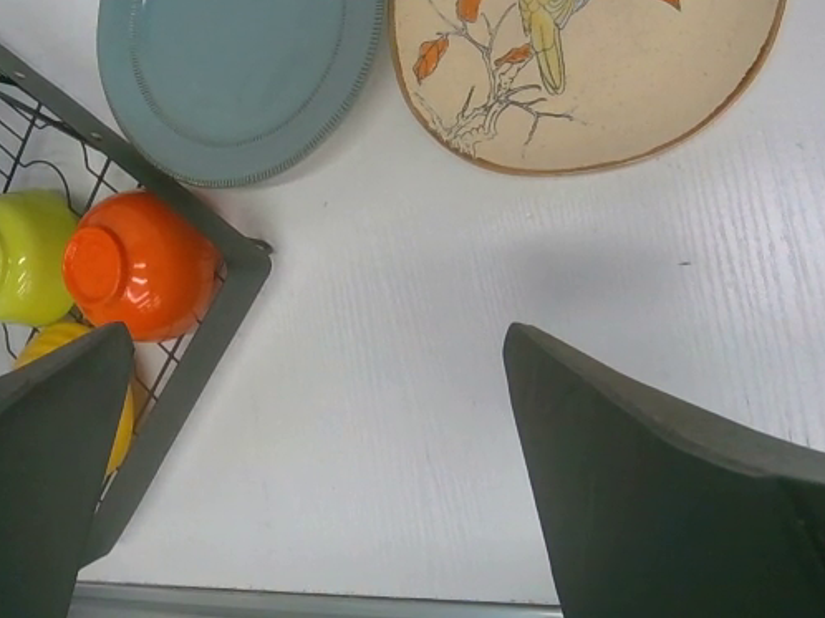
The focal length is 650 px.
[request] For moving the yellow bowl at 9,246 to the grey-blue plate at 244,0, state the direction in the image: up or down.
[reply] up
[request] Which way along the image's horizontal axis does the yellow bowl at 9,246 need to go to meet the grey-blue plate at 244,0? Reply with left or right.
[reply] right
